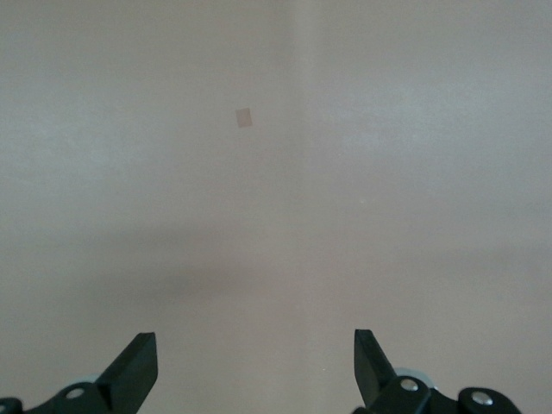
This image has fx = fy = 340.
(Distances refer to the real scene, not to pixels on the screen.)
line length the spot at [324, 55] to the spot at [202, 210]	32.7 cm.
camera depth of the spot at [35, 36]	53.9 cm.
depth to the spot at [348, 177]	56.9 cm.
the spot at [324, 55] camera distance	54.2 cm.
the spot at [202, 210] z-depth	57.7 cm.
the spot at [178, 80] camera distance	54.7 cm.
true distance the spot at [35, 36] to the spot at [386, 281]	71.7 cm.
